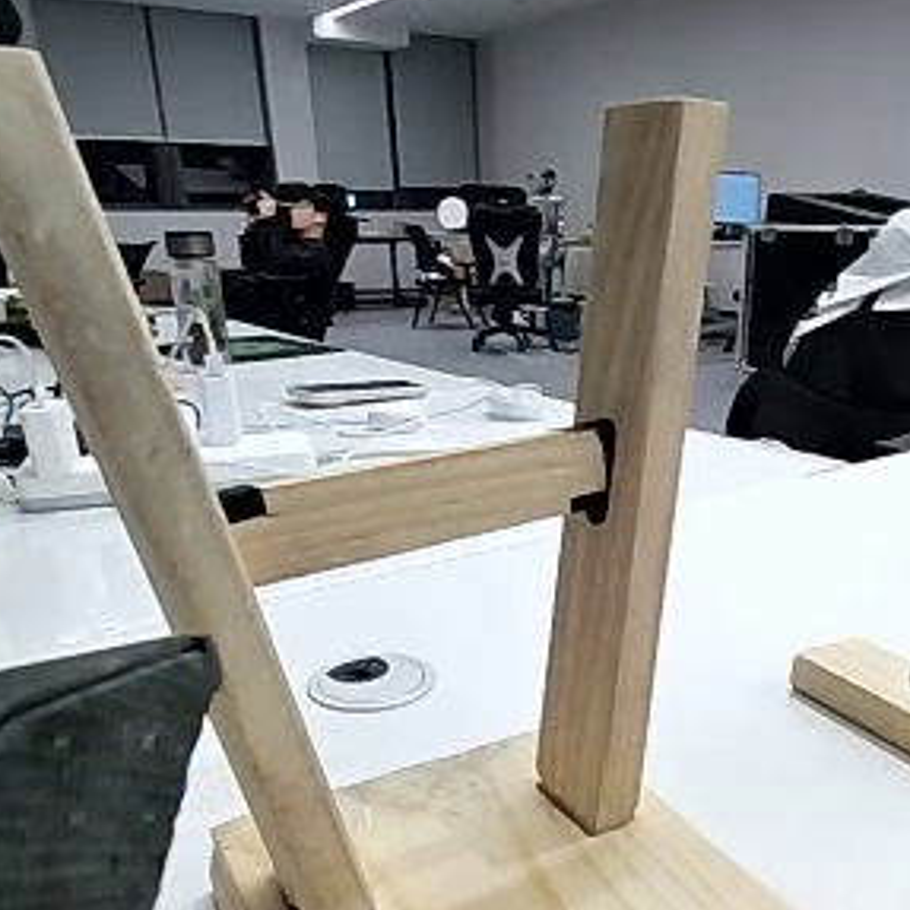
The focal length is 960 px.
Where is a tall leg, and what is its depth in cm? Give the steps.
Position in the image: (664, 150)
Endpoints: (579, 821), (669, 103)
Size in pixels = √((669 - 579)² + (821 - 103)²) = 724 px
True size ≈ 20.5 cm
Depth = focal length · true size / size in pixels = 960 · 20.5 / 724 = 27.2 cm
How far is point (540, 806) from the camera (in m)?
0.309
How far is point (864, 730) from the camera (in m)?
0.405
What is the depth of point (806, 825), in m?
0.343
